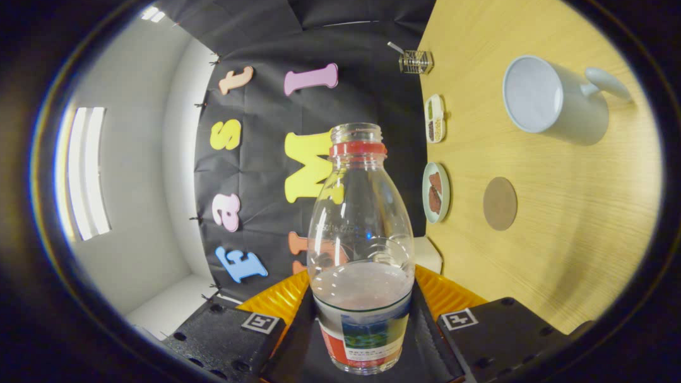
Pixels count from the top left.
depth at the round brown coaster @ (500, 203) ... 253 millimeters.
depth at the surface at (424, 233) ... 786 millimeters.
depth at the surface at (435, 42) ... 379 millimeters.
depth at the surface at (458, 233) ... 427 millimeters.
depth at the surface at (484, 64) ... 215 millimeters.
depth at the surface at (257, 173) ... 983 millimeters.
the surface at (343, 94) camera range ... 823 millimeters.
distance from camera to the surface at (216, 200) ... 1078 millimeters.
